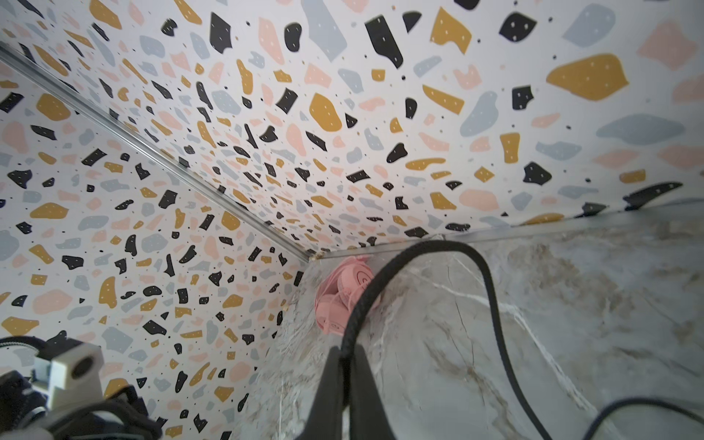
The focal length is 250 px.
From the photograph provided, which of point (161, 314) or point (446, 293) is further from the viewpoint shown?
point (161, 314)

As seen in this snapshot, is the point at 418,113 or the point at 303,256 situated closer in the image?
the point at 418,113

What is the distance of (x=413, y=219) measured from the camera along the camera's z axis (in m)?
0.543

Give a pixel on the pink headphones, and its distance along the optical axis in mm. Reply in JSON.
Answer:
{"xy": [342, 297], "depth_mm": 504}

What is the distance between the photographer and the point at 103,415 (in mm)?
249

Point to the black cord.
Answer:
[440, 246]

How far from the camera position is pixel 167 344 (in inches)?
27.93

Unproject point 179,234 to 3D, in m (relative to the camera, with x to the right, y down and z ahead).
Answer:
(-0.521, 0.047, 0.768)

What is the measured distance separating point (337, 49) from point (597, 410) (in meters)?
0.468

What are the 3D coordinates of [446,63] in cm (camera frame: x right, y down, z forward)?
(11.5, -16.6, 28.4)

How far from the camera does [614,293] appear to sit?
28.0 cm

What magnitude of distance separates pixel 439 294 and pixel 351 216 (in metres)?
0.278

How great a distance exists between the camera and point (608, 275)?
29.2 centimetres

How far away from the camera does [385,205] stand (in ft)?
1.775

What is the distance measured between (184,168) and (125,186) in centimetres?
15.6

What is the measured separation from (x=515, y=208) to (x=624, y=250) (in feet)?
0.441

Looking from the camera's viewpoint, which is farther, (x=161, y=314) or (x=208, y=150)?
(x=161, y=314)

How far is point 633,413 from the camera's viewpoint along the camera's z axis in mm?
228

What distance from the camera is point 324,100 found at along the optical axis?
1.283 ft
